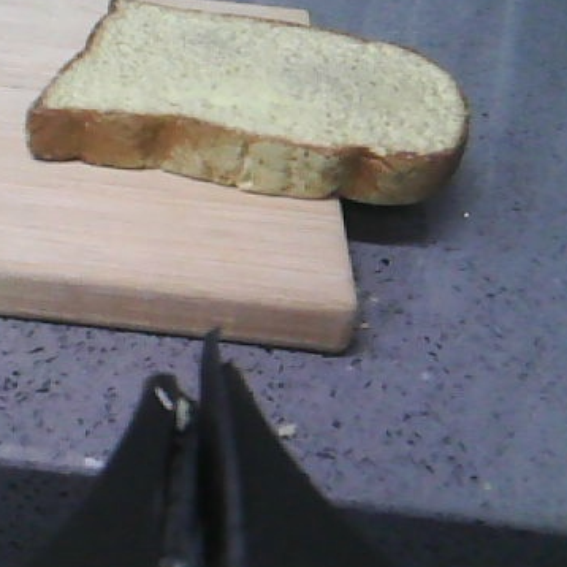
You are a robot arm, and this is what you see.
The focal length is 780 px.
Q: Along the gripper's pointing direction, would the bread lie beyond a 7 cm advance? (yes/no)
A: Yes
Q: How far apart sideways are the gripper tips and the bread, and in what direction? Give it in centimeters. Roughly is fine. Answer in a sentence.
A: To line the gripper up with the bread, it needs to move 2 cm to the right.
